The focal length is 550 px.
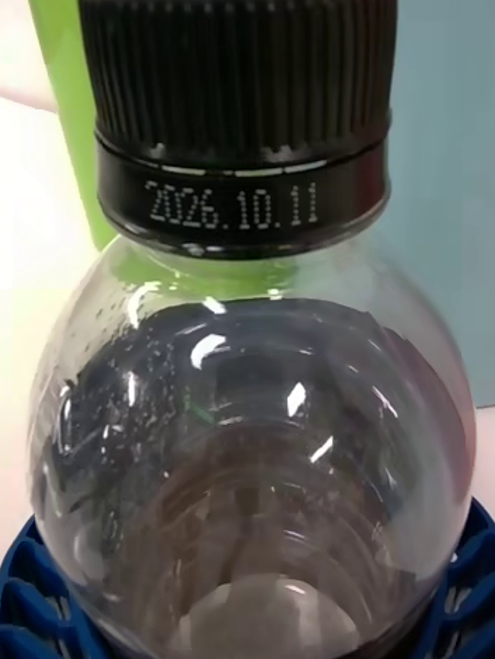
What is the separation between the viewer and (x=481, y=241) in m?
0.184

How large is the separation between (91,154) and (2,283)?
0.102 metres

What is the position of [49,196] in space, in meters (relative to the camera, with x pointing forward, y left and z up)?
(0.411, 0.149, 0.100)

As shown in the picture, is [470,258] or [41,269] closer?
[470,258]

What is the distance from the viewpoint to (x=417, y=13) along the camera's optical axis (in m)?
0.144

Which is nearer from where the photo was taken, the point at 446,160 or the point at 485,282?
the point at 446,160

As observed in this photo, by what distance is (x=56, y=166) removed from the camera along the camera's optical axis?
454 mm

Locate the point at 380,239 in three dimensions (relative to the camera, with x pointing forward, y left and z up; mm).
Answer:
(197, -48, 33)

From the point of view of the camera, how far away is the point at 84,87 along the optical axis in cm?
25.6

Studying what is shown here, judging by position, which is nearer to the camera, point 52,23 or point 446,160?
point 446,160

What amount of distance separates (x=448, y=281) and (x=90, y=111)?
0.610 feet

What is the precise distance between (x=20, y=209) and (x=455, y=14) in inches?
13.43

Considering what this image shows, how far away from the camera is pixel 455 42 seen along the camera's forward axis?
14.5 centimetres

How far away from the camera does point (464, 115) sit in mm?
157

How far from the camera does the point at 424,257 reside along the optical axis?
195 millimetres

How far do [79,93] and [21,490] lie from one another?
0.183 m

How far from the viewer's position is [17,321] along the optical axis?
30.2cm
